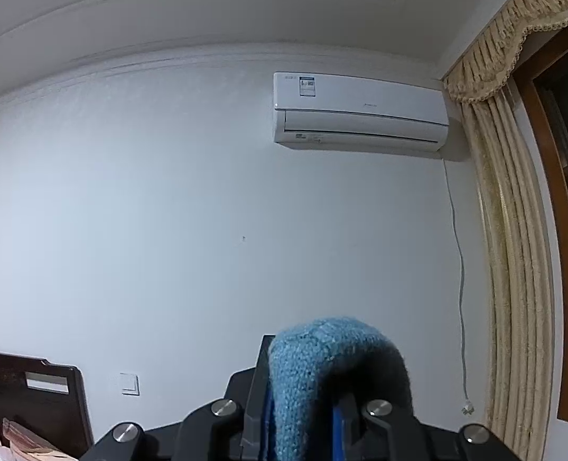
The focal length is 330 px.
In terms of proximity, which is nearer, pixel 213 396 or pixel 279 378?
pixel 279 378

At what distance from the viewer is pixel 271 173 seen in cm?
132.6

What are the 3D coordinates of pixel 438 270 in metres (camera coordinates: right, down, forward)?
(0.672, 0.166, 1.306)

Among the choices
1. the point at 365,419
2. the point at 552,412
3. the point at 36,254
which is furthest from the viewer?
the point at 36,254

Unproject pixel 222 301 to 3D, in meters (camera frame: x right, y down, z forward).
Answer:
(-0.241, 0.273, 1.241)

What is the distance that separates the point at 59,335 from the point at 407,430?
62.65 inches

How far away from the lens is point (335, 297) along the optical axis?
1.265 meters

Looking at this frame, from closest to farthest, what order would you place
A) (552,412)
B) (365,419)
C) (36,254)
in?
1. (365,419)
2. (552,412)
3. (36,254)

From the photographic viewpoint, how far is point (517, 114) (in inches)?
43.02

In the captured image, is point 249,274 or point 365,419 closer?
point 365,419

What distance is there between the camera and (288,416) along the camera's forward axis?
7.0cm

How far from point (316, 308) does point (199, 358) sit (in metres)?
0.511

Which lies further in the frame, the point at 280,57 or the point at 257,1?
the point at 280,57

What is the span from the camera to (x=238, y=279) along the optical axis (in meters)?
1.257

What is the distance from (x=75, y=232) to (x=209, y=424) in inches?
59.04

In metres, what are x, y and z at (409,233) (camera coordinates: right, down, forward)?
(0.534, 0.005, 1.322)

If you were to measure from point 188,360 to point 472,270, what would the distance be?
1307mm

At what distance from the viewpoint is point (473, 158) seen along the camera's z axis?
4.279ft

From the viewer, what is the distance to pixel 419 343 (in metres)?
1.256

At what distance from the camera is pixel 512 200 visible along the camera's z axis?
1.073m

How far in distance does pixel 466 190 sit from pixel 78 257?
1798 mm

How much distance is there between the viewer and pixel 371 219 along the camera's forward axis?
1.320 m

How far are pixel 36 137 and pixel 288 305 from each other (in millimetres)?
1569
